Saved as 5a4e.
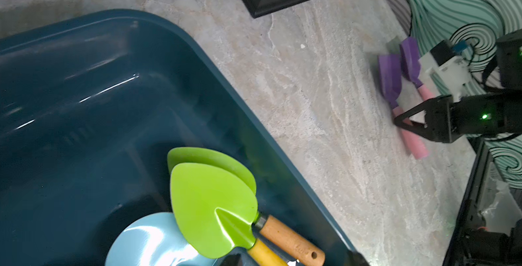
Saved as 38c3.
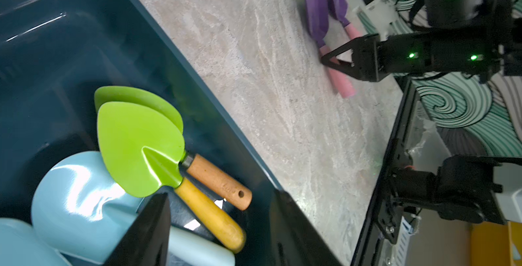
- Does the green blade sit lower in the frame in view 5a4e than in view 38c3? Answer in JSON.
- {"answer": "yes"}
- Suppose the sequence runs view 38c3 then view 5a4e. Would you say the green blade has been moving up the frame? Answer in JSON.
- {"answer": "no"}
